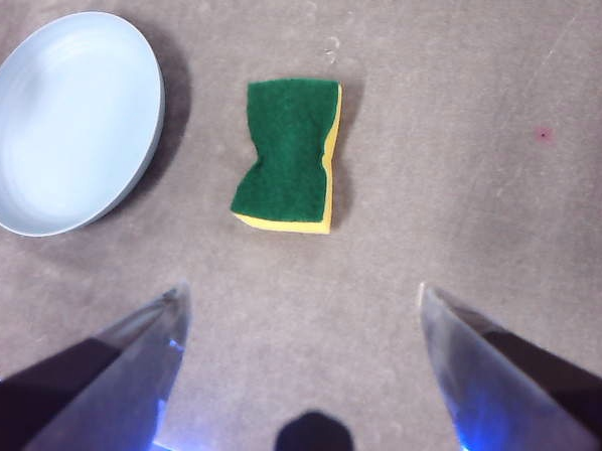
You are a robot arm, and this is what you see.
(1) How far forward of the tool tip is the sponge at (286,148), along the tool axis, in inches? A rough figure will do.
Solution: about 7 in
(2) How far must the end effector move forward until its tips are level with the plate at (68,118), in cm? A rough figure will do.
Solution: about 29 cm
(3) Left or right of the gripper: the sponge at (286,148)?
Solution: left
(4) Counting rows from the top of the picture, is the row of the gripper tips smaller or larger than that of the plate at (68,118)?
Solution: larger
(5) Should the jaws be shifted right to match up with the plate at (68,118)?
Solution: no
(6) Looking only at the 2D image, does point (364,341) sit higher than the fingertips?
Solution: no
